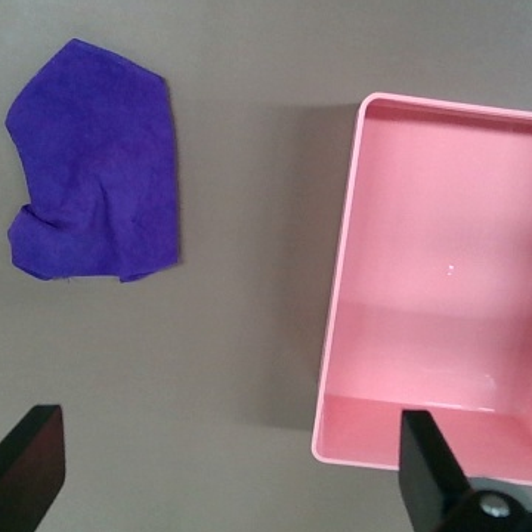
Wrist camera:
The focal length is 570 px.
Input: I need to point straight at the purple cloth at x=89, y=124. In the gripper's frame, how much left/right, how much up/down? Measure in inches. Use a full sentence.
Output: To center the purple cloth at x=89, y=124 on the tool axis, the gripper moves 6 inches left and 4 inches up.
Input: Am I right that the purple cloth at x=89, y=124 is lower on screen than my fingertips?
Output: No.
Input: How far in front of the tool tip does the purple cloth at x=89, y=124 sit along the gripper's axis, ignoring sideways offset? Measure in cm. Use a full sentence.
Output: The purple cloth at x=89, y=124 lies ahead of the gripper tips, along the gripper axis, by 39 centimetres.
